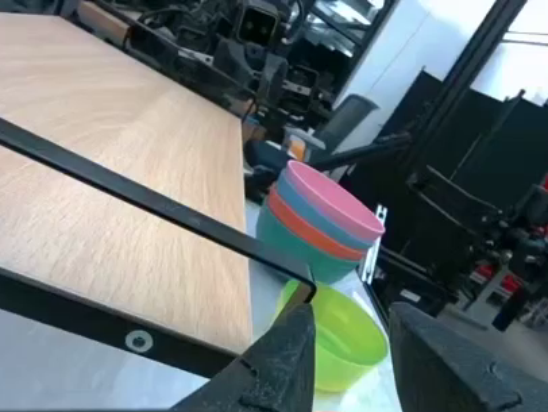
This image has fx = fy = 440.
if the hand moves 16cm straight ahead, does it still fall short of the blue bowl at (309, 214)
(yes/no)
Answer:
yes
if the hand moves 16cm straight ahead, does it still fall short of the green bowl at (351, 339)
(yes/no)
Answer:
yes
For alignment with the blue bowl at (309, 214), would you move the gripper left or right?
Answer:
left
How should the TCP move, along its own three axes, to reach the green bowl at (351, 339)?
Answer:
3.3cm to the right, 20.8cm down, 32.8cm forward
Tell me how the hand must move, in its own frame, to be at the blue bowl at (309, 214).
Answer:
1.4cm to the left, 8.1cm down, 39.4cm forward
